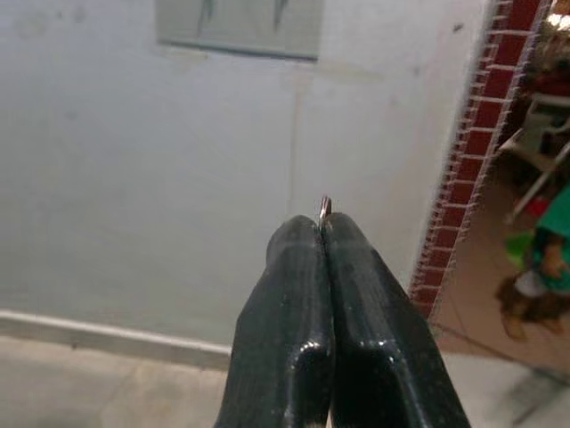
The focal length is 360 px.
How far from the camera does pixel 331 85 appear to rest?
2.287 feet

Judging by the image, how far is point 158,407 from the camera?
95.6cm

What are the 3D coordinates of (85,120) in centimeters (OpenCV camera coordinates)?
(-44.4, -19.8, 80.8)

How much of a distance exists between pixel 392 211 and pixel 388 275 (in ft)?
2.49

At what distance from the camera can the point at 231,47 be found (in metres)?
0.69

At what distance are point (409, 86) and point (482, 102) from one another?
13.1 centimetres

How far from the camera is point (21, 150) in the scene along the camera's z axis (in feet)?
2.81

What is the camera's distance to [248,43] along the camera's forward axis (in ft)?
2.23

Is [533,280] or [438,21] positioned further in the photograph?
[533,280]

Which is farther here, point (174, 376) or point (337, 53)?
point (174, 376)

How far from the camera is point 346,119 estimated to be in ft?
2.37

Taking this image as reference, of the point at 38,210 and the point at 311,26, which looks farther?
the point at 38,210

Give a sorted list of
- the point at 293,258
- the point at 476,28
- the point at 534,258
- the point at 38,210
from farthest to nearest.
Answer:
the point at 534,258 > the point at 38,210 > the point at 476,28 > the point at 293,258

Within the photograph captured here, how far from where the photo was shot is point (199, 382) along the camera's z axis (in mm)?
1030

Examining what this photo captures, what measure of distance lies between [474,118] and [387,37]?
0.22 meters

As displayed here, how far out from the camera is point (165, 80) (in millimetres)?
736

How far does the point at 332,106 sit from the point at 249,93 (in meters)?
0.17

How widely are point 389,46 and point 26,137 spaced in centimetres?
82.4

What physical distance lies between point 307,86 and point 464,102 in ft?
0.96

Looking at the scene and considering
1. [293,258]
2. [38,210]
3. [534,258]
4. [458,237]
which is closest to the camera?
[293,258]

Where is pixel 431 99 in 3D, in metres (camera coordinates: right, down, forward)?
(0.281, -0.210, 0.688)

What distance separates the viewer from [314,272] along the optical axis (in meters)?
0.07

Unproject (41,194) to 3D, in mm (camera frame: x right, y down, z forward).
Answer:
(-601, -37, 896)
